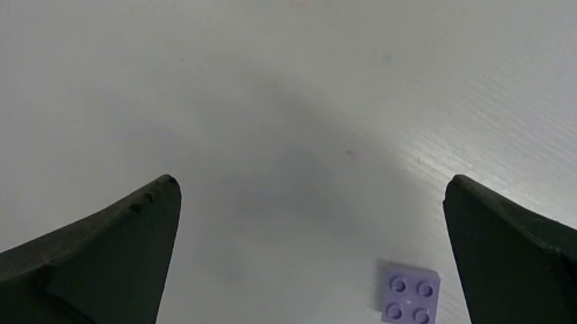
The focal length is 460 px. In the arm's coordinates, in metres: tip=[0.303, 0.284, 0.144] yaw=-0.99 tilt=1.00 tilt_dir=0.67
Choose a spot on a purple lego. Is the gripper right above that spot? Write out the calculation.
Purple lego: pixel (411, 291)
Spot straight below the gripper: (344, 185)
Gap right in the image ≈ 0.040 m
Gap up in the image ≈ -0.066 m
Image right, in the arm's axes = (cos(yaw), sin(yaw)) = (cos(-0.99), sin(-0.99)) = (0.549, -0.836)
Image up, in the arm's axes = (-sin(yaw), cos(yaw)) = (0.836, 0.549)
Move = gap right * image right + gap up * image up = 0.040 * (0.549, -0.836) + (-0.066) * (0.836, 0.549) = (-0.033, -0.070) m
Goal = tip + move = (0.303, 0.284) + (-0.033, -0.070) = (0.270, 0.214) m
Distance to move = sqrt((-0.033)^2 + (-0.070)^2) = 0.077 m
Lined up (within 0.02 m)? 0.077 >= 0.02, so no
